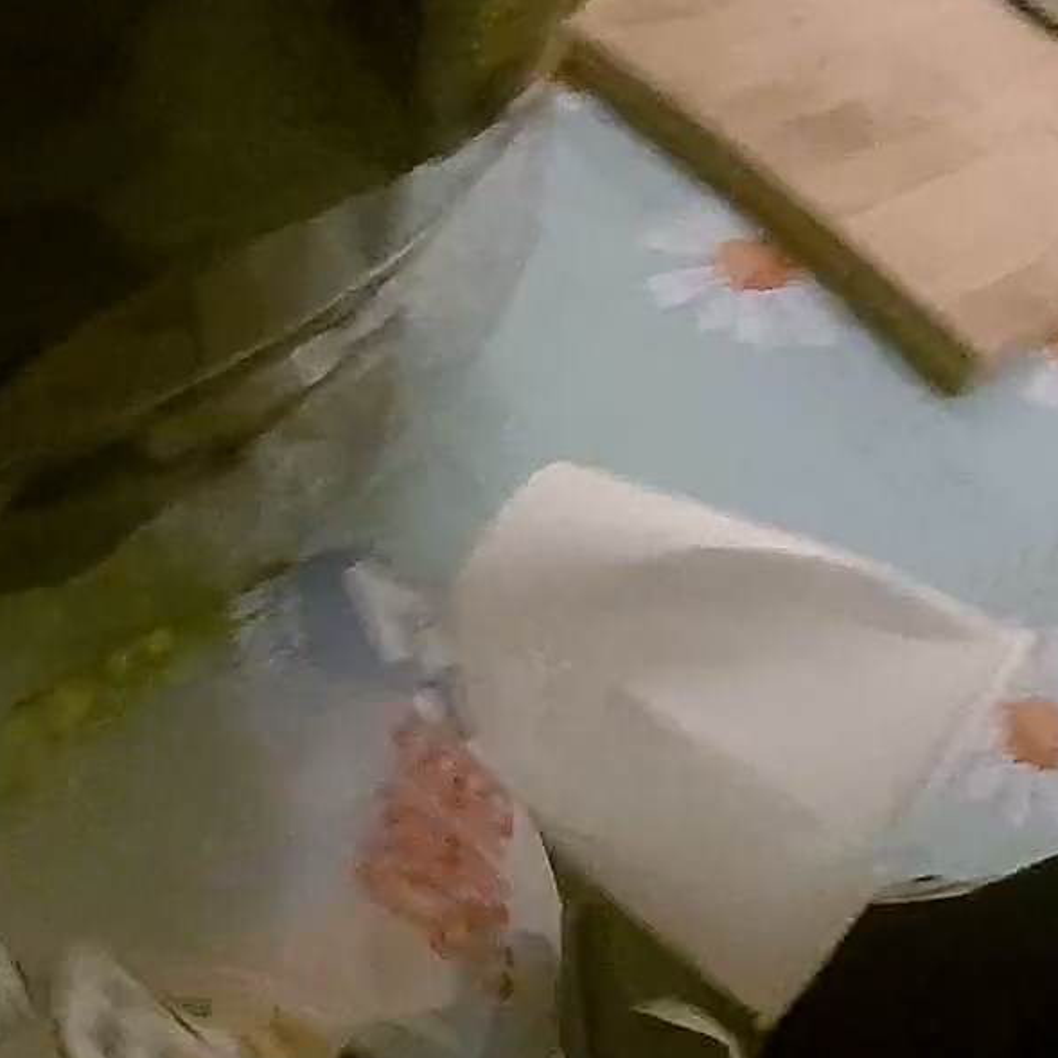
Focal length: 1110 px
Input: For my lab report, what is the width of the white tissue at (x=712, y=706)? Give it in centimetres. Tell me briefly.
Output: The white tissue at (x=712, y=706) measures 8.1cm across.
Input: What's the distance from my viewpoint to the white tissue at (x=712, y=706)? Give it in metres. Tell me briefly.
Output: In this image, the depth of the white tissue at (x=712, y=706) is roughly 0.180m.
